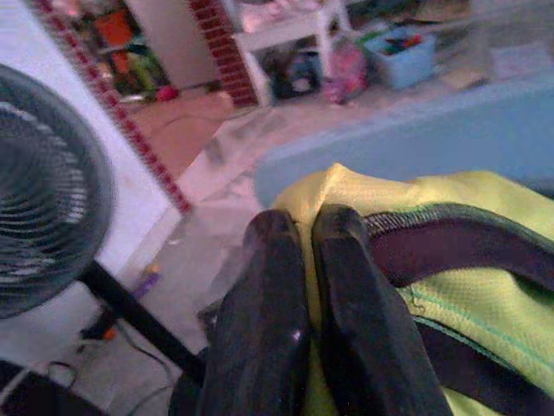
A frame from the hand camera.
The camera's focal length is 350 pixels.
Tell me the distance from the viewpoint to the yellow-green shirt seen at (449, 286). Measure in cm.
10.5
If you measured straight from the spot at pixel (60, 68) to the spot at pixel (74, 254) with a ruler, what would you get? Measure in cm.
89.0
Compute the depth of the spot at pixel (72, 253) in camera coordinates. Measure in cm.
40.8
